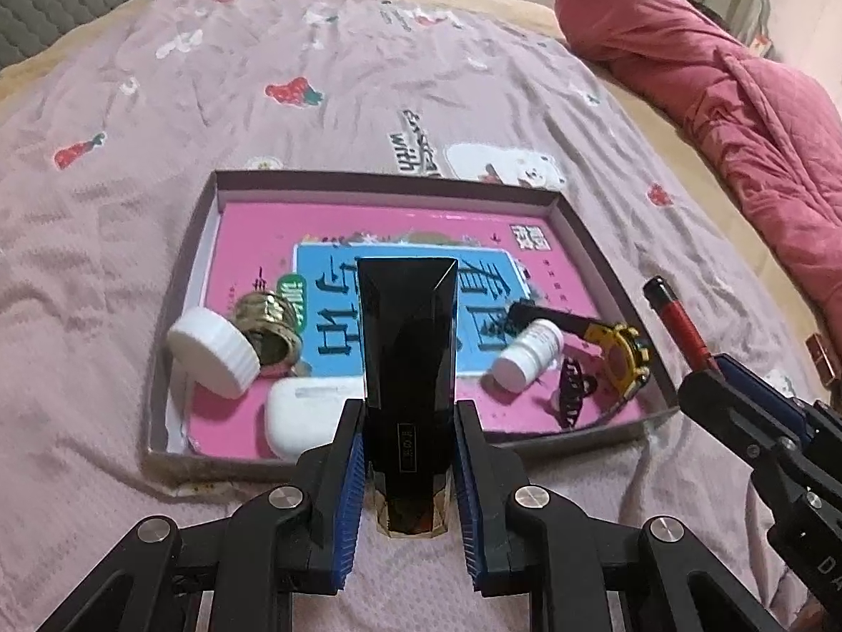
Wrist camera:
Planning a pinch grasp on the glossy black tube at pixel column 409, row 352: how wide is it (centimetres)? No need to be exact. Roughly 2 centimetres.
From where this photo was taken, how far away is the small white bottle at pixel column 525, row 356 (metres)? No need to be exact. Its depth is about 0.25 metres.
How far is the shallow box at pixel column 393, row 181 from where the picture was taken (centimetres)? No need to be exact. Around 35 centimetres.
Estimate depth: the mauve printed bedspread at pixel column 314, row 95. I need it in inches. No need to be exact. It's roughly 19 inches from the lens.
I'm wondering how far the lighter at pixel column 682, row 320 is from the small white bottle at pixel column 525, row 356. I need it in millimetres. It's about 112 millimetres.
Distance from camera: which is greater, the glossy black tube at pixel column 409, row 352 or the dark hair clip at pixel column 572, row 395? I'd go with the dark hair clip.
